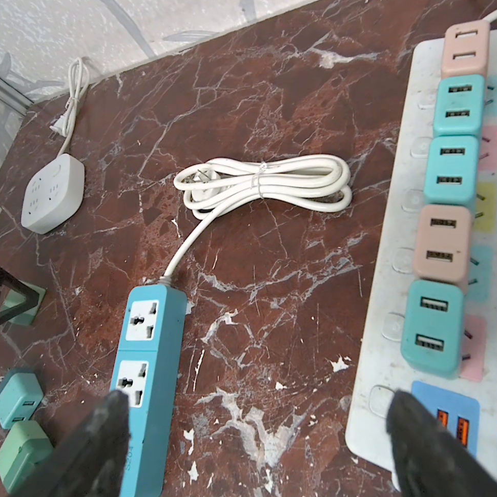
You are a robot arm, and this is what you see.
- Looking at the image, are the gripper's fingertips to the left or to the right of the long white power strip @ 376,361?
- Left
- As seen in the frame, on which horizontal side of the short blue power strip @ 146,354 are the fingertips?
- Right
